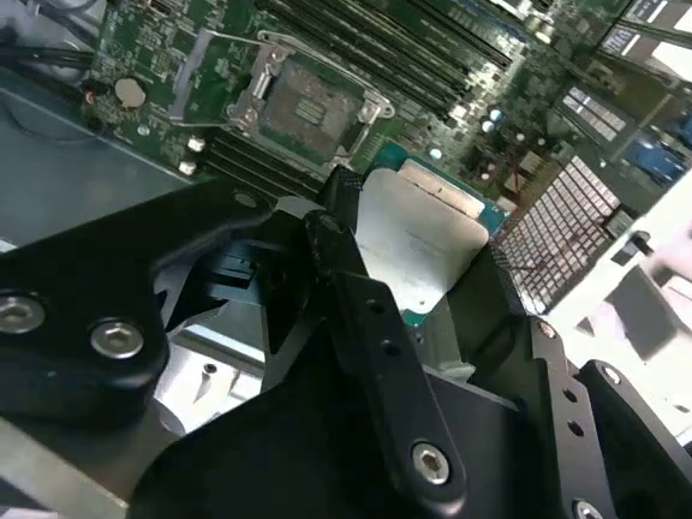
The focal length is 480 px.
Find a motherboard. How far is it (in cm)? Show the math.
Location: (268, 78)
Edge pixels: (87, 88), (568, 88)
Size in the image = 568 − 87 = 481 px
Real size ≈ 32.9 cm
Distance = focal length × real size ÷ size in the image = 480 × 32.9 ÷ 481 = 32.8 cm
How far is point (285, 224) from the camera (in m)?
0.118
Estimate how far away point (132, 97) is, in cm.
32.9
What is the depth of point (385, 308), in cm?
9.0
